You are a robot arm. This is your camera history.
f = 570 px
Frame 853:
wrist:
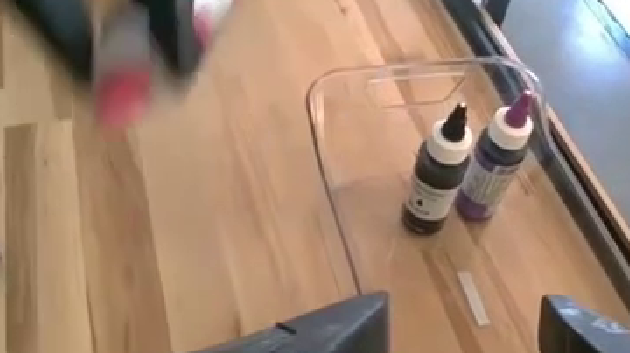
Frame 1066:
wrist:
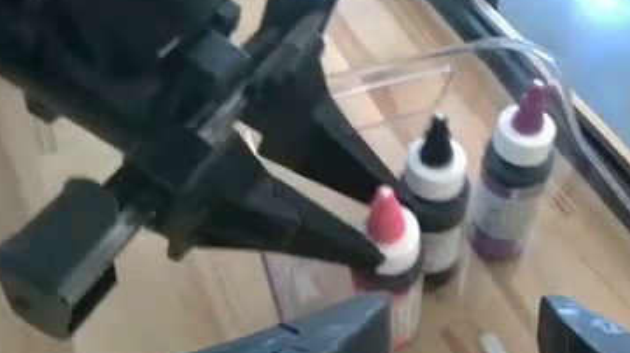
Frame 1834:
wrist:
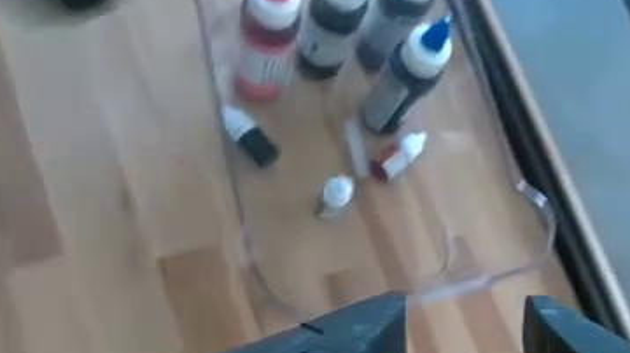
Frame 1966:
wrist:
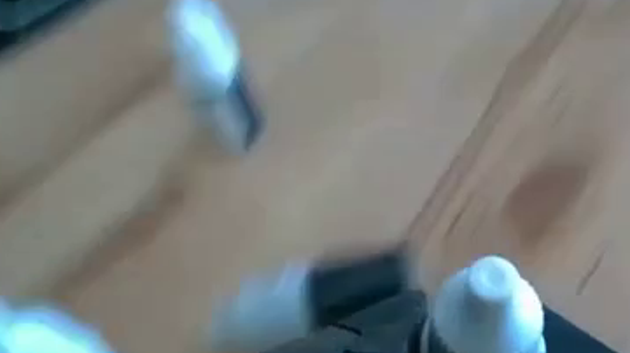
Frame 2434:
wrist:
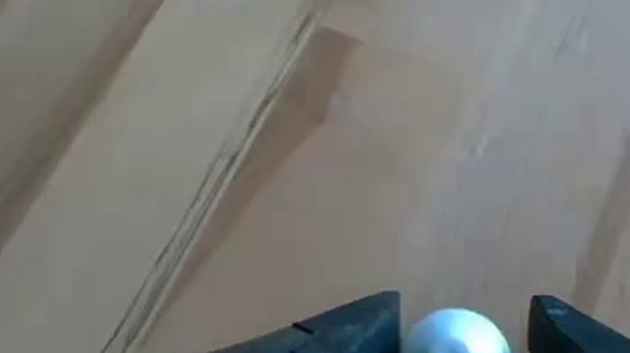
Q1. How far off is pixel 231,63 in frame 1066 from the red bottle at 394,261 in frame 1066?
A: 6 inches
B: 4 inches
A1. B

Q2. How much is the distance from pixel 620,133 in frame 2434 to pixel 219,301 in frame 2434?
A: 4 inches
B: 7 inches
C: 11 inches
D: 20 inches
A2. A

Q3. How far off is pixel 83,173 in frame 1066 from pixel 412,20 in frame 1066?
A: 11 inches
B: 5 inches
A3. A

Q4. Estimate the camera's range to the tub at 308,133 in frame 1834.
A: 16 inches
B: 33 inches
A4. A

